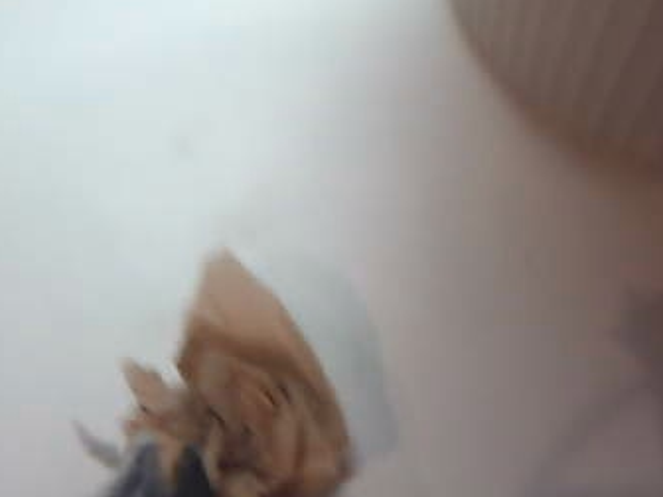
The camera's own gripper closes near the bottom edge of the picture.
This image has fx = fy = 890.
Tell the distance of the fingers tips to the ball at x=257, y=409. [inches] Round it. Return JSON.

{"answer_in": 5}

